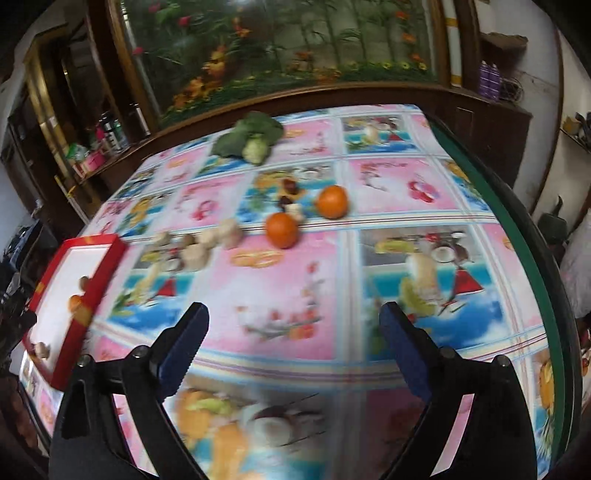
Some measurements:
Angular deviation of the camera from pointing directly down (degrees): 45
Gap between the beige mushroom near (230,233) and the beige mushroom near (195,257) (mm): 18
